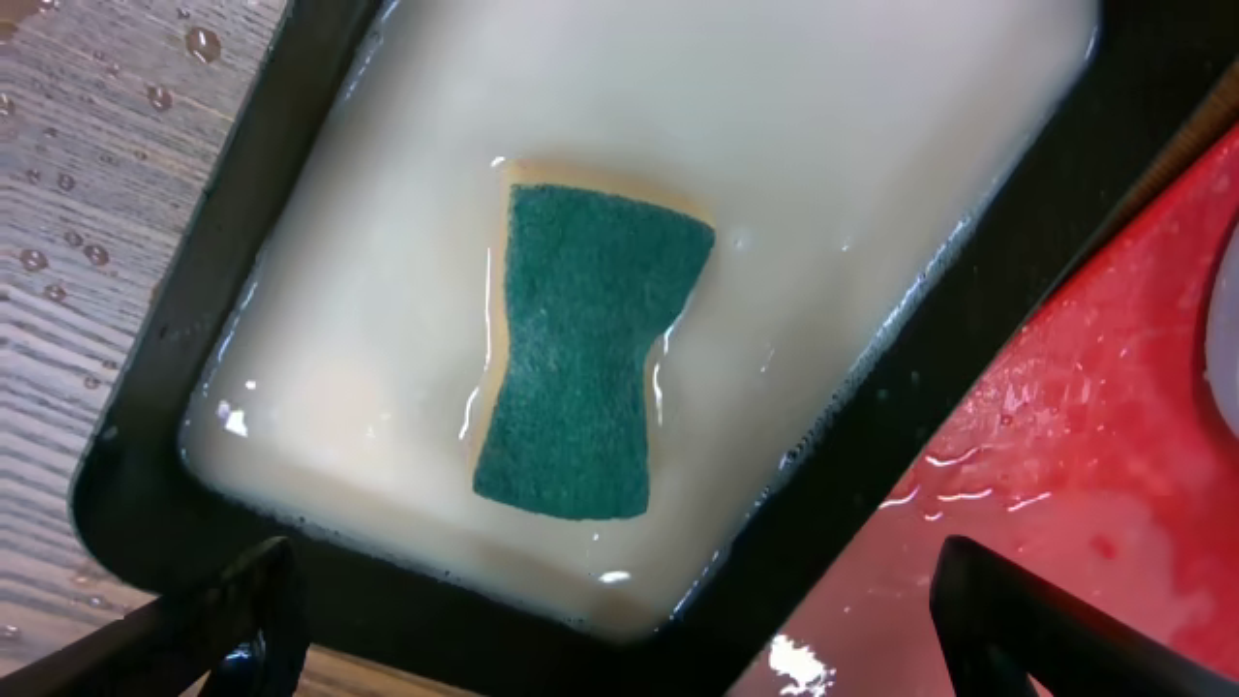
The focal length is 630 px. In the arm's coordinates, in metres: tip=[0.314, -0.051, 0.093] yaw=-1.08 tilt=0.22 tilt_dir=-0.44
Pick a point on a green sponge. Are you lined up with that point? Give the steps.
Green sponge: pixel (579, 349)
Going straight down, the gripper lands at: (560, 363)
Error right in the picture ≈ 0.006 m
Error up in the picture ≈ 0.005 m
Picture right, in the arm's axes = (cos(yaw), sin(yaw)) = (cos(-1.08), sin(-1.08)) = (0.471, -0.882)
Picture up, in the arm's axes = (-sin(yaw), cos(yaw)) = (0.882, 0.471)
Move = error right × picture right + error up × picture up = 0.006 × (0.471, -0.882) + 0.005 × (0.882, 0.471) = (0.007, -0.003) m
New position = tip + move = (0.314, -0.051) + (0.007, -0.003) = (0.321, -0.054) m
Distance to move = √(0.007² + (-0.003)²) = 0.008 m
Lined up (within 0.02 m)? 0.008 < 0.02, so yes
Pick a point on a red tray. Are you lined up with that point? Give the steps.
Red tray: pixel (1121, 446)
Going straight down, the gripper lands at: (560, 363)
Error right in the picture ≈ 0.217 m
Error up in the picture ≈ -0.047 m
Picture right, in the arm's axes = (cos(yaw), sin(yaw)) = (cos(-1.08), sin(-1.08)) = (0.471, -0.882)
Picture up, in the arm's axes = (-sin(yaw), cos(yaw)) = (0.882, 0.471)
Move = error right × picture right + error up × picture up = 0.217 × (0.471, -0.882) + (-0.047) × (0.882, 0.471) = (0.061, -0.214) m
New position = tip + move = (0.314, -0.051) + (0.061, -0.214) = (0.375, -0.265) m
Distance to move = √(0.061² + (-0.214)²) = 0.223 m
Lined up (within 0.02 m)? 0.223 ≥ 0.02, so no
